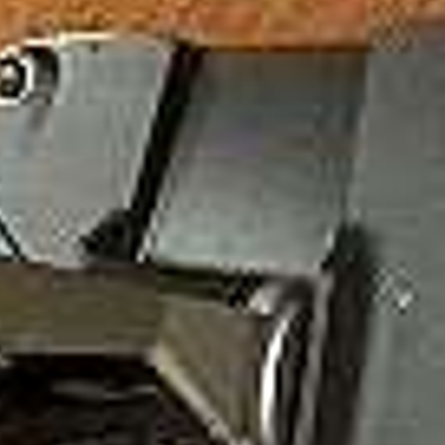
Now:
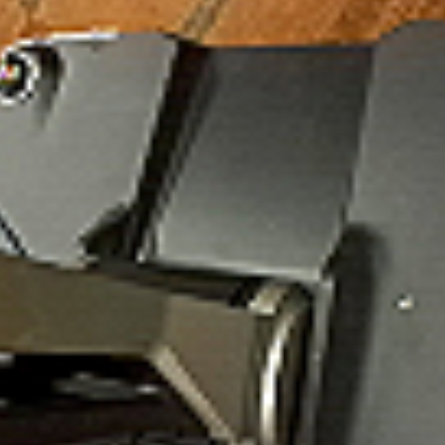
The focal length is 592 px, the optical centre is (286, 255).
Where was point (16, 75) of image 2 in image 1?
[14, 75]
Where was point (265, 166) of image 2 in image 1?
[262, 166]
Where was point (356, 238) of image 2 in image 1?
[355, 237]
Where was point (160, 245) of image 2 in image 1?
[159, 245]
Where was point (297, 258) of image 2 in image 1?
[296, 256]
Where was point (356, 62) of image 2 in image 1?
[351, 62]
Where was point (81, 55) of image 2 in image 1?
[80, 55]
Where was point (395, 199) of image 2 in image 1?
[393, 197]
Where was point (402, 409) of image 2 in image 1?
[402, 405]
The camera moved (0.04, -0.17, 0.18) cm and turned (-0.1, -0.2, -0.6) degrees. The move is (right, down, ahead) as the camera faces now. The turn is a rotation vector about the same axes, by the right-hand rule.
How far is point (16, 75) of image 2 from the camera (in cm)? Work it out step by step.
Match in image 1: (14, 75)
Lens distortion: small
With the camera's turn undone = (14, 75) rotated by (0.1, 0.2, 0.6) degrees = (18, 71)
Disparity in y = 71 - 75 = -4 px, too small to triangulate
Depth by eye ≈ 59.5 cm
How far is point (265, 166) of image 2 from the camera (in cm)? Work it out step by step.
Match in image 1: (262, 166)
Lens distortion: small
With the camera's turn undone = (262, 166) rotated by (0.1, 0.2, 0.6) degrees = (265, 165)
Disparity in y = 165 - 166 = -1 px, too small to triangulate
Depth by eye ≈ 52.3 cm
